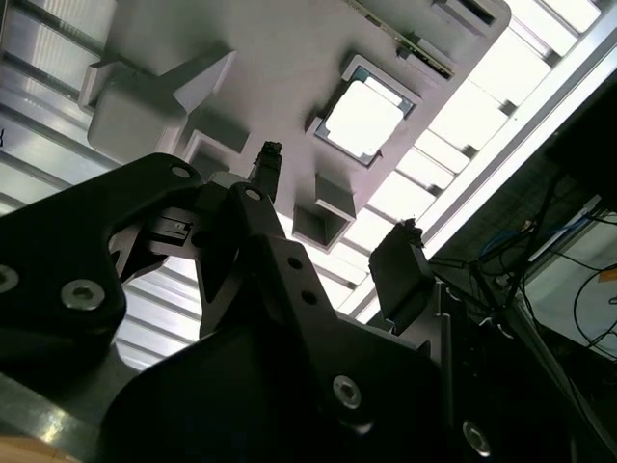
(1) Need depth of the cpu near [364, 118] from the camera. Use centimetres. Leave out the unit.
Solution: 26.1
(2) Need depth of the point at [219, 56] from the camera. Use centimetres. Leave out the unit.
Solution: 23.0
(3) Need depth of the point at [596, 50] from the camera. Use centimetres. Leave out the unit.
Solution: 25.6
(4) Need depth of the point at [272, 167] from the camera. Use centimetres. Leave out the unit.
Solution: 13.4
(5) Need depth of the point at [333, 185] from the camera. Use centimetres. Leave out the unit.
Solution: 30.2
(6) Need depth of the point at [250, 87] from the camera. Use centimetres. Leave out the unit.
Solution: 26.6
